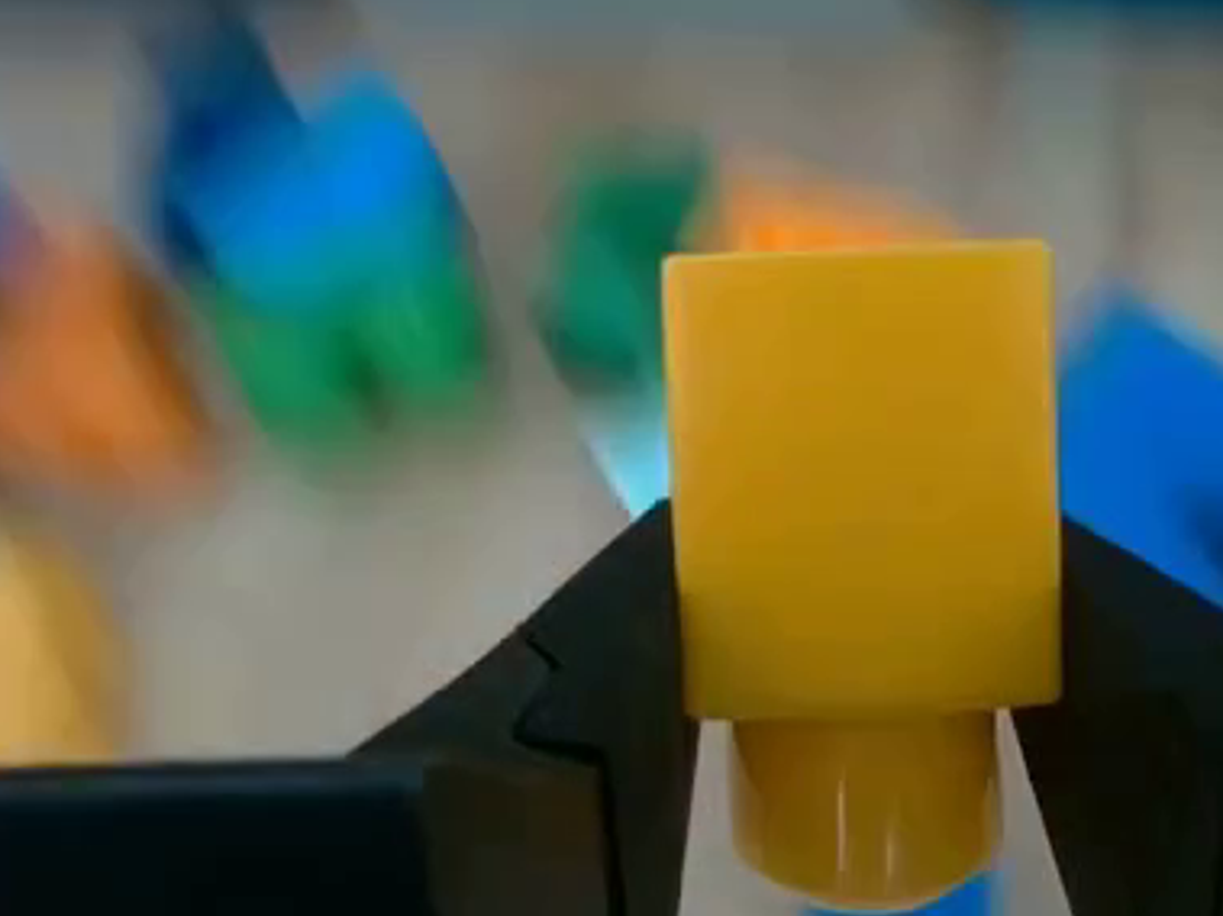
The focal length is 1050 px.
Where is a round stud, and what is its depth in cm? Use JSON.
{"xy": [866, 811], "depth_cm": 8.4}
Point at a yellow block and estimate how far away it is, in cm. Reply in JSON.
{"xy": [866, 488], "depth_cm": 8.1}
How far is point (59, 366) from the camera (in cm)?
26.2
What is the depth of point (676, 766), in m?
0.082
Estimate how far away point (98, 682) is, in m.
0.241
